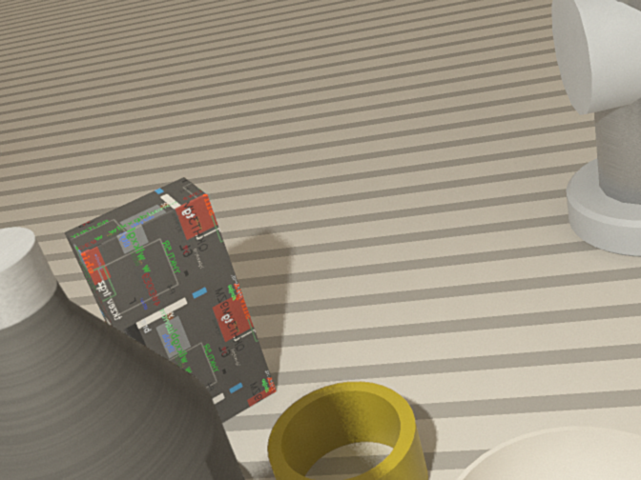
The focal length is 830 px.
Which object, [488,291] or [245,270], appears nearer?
[488,291]

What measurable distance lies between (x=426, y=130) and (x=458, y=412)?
0.465 m

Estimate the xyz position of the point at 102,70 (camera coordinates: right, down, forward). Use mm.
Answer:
(-395, -309, 1502)

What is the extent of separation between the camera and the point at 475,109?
985 millimetres

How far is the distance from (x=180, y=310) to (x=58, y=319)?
0.330 m

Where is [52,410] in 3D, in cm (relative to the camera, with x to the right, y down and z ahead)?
(-7.6, 4.8, 23.4)

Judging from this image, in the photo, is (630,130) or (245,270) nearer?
(630,130)

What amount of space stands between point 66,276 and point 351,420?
0.433 m

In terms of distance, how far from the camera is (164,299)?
55.7cm

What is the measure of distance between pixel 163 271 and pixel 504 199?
0.378m

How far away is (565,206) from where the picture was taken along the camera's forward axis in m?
0.761

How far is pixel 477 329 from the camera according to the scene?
2.111 ft

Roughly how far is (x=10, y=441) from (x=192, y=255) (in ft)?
1.068

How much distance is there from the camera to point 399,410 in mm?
519

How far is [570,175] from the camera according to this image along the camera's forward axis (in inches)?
31.68

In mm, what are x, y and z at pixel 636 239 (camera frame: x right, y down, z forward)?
(252, 0, 660)

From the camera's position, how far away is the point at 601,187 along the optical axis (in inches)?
27.72

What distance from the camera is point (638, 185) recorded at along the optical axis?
66.4cm

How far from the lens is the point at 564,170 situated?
81.5 centimetres
